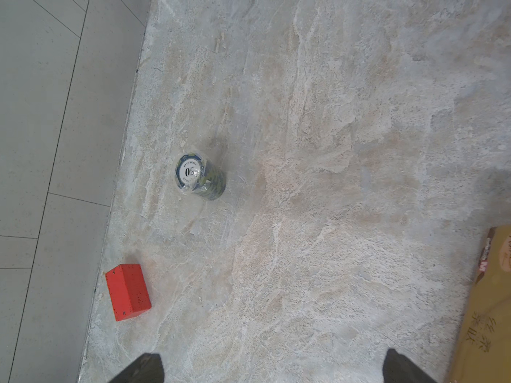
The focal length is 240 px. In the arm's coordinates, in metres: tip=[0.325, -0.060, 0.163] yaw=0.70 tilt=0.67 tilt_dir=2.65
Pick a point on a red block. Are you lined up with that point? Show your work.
Red block: at (128, 292)
Where the gripper would land if it went straight down: (318, 301)
Error right in the image ≈ -0.218 m
Error up in the image ≈ 0.005 m
Image right, in the arm's axes = (cos(yaw), sin(yaw)) = (cos(0.70), sin(0.70)) = (0.765, 0.644)
Image up, in the arm's axes = (-sin(yaw), cos(yaw)) = (-0.644, 0.765)
Move = error right × image right + error up × image up = -0.218 × (0.765, 0.644) + 0.005 × (-0.644, 0.765) = (-0.170, -0.137) m
Target = tip + move = (0.325, -0.060) + (-0.170, -0.137) = (0.155, -0.197) m
Length of the move = √((-0.170)² + (-0.137)²) = 0.218 m
Lined up (within 0.02 m)? 0.218 ≥ 0.02, so no
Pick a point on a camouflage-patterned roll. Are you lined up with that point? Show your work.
Camouflage-patterned roll: at (200, 179)
Where the gripper would land if it went straight down: (318, 301)
Error right in the image ≈ -0.111 m
Error up in the image ≈ 0.115 m
Image right, in the arm's axes = (cos(yaw), sin(yaw)) = (cos(0.70), sin(0.70)) = (0.765, 0.644)
Image up, in the arm's axes = (-sin(yaw), cos(yaw)) = (-0.644, 0.765)
Move = error right × image right + error up × image up = -0.111 × (0.765, 0.644) + 0.115 × (-0.644, 0.765) = (-0.159, 0.016) m
Target = tip + move = (0.325, -0.060) + (-0.159, 0.016) = (0.166, -0.044) m
Length of the move = √((-0.159)² + 0.016²) = 0.160 m
Lined up (within 0.02 m)? 0.160 ≥ 0.02, so no
